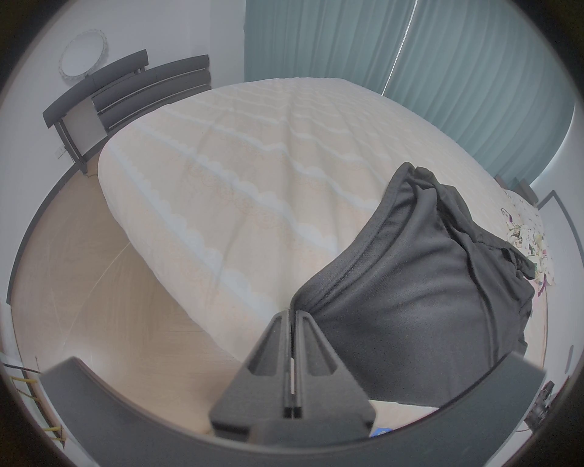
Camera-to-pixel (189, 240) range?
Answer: 5.0 in
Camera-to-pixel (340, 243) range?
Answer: 5.6 in
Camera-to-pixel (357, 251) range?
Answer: 4.8 in
